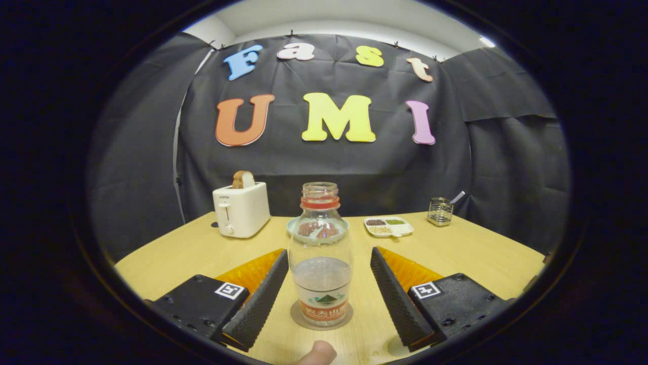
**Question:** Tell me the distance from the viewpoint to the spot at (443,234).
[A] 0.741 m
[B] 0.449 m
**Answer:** [B] 0.449 m

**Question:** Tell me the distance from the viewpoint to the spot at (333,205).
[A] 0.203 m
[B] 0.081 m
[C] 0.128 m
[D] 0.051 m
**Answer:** [C] 0.128 m

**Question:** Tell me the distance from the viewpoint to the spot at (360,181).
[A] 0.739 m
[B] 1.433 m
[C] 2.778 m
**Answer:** [A] 0.739 m

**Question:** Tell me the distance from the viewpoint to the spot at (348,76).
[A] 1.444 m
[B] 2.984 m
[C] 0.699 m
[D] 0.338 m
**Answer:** [C] 0.699 m

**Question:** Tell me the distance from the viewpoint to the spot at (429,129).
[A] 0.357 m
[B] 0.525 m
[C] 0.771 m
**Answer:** [C] 0.771 m

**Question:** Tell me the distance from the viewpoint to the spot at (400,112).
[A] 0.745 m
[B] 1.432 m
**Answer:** [A] 0.745 m

